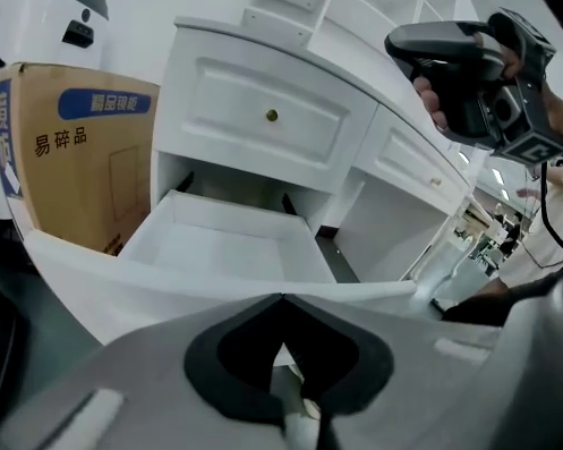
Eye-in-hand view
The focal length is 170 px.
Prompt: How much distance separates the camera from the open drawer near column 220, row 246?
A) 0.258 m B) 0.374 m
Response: B

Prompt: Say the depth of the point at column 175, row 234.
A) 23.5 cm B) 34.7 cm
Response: B

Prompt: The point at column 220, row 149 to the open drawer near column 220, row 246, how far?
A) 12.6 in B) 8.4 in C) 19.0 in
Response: B

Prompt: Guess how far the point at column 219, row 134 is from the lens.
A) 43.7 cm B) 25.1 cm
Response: B

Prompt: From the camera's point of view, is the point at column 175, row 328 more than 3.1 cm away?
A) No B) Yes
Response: B

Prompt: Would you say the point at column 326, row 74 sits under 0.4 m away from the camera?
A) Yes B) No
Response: A

